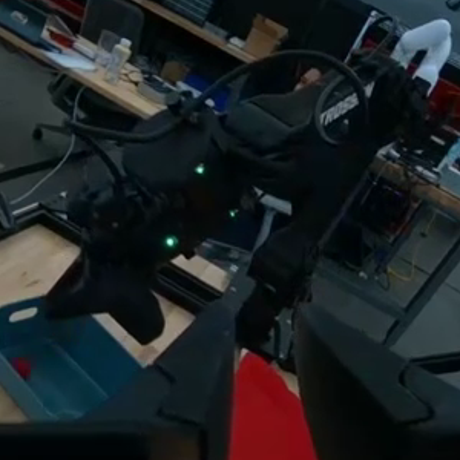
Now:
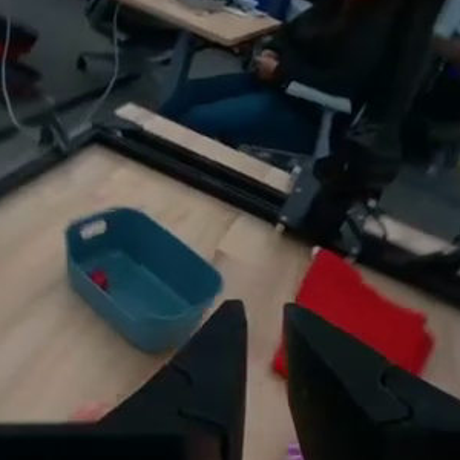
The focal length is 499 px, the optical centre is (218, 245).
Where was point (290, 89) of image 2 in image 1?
hidden
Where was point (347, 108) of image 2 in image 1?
[288, 209]
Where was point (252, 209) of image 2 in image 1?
[185, 304]
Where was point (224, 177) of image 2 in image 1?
[162, 270]
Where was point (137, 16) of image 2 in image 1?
[98, 98]
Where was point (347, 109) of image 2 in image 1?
[288, 210]
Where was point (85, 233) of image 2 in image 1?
[13, 318]
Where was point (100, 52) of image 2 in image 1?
[58, 126]
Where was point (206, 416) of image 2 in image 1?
on the gripper
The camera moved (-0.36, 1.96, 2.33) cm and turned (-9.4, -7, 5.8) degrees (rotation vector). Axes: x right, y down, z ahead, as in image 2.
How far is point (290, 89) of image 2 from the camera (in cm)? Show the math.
Same point in image 1: hidden, so can't triangulate
Depth ≈ 181.0 cm
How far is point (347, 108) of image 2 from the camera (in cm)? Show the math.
Same point in image 1: (288, 209)
Lens distortion: small
Corrected for the turn = (288, 209) rotated by (9.4, 7, -5.8) degrees = (346, 112)
Shift in y = 112 − 108 = 4 px, too small to triangulate
Depth ≈ 176.1 cm
